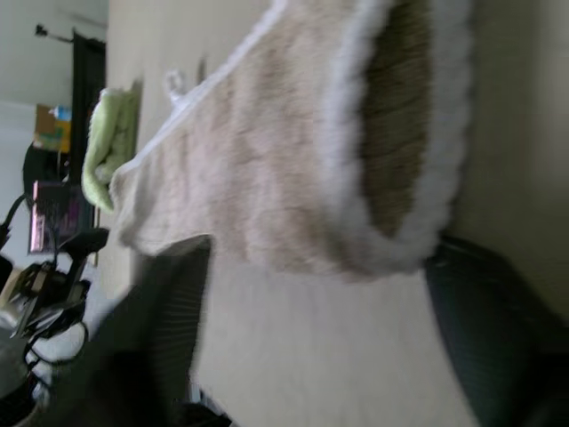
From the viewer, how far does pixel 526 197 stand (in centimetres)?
7.9

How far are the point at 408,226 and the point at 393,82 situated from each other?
0.035 meters

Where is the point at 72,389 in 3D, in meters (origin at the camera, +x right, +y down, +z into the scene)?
(-0.034, 0.029, 0.056)

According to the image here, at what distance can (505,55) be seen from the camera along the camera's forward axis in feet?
0.267

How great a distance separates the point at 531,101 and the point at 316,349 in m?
0.111

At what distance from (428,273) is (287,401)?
0.113m

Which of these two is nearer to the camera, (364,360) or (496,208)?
(496,208)

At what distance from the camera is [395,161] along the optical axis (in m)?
0.085

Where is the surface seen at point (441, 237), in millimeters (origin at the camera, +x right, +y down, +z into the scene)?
(40, 6, 87)

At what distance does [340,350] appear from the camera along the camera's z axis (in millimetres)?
130

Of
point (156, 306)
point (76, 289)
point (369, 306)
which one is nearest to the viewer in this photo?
point (156, 306)

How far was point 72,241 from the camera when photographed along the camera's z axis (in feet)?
1.150

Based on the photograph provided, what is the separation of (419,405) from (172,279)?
0.266 feet

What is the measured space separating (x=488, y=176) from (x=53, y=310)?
1.230 ft

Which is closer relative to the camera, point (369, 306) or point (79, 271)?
point (369, 306)

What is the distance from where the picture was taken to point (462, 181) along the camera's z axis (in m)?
0.086

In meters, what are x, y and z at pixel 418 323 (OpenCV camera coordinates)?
(0.039, 0.031, 0.098)

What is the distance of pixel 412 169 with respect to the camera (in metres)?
0.085

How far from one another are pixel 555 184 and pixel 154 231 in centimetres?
24.7

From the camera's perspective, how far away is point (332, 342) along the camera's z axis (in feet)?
0.441

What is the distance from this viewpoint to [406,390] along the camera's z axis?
10.5 centimetres

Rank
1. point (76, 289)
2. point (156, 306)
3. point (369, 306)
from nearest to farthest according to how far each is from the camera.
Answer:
point (156, 306) < point (369, 306) < point (76, 289)

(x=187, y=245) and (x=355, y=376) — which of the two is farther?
(x=355, y=376)
